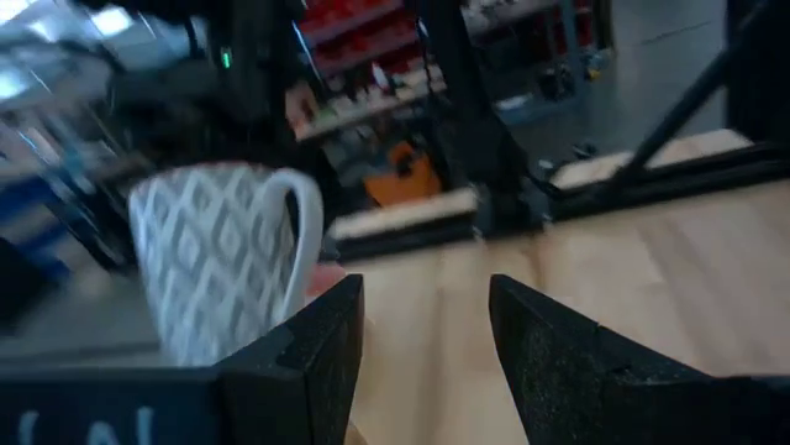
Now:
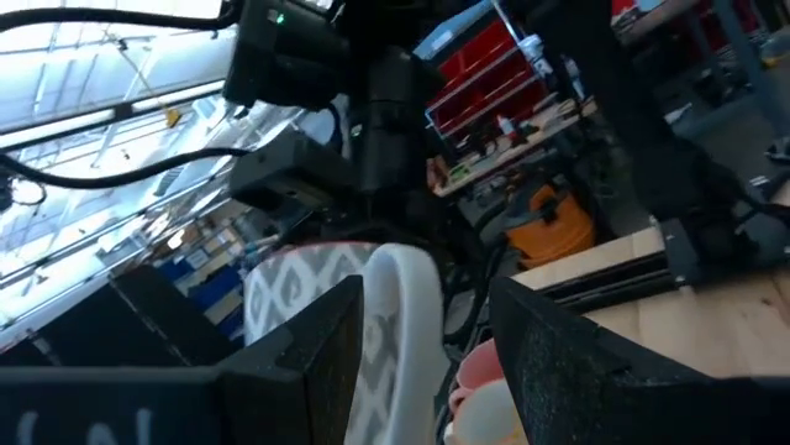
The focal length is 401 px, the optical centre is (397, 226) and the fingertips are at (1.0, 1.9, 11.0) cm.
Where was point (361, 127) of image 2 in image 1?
[229, 49]
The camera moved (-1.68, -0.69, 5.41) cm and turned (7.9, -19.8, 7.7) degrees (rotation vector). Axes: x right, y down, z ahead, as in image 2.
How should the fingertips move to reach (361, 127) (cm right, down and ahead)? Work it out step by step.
Same point in image 1: (229, 49)
Lens distortion: small
Corrected for the turn = (229, 49) rotated by (-7.9, 19.8, -7.7) degrees = (365, 135)
Disparity in y = 135 − 127 = 8 px, too small to triangulate
Depth by eye ≈ 24.8 cm
Right of the camera = (x − centre x) × depth ÷ focal length = (361 − 397) × 24.8 ÷ 401 = -2.2 cm
Down from the camera = (y − centre y) × depth ÷ focal length = (127 − 226) × 24.8 ÷ 401 = -6.1 cm
Offset = (right, down, depth) − fingertips = (-2.2, -6.1, 24.8) − (1.0, 1.9, 11.0) = (-3.2, -8.0, 13.8) cm
Would the fingertips close on that exact spot? no
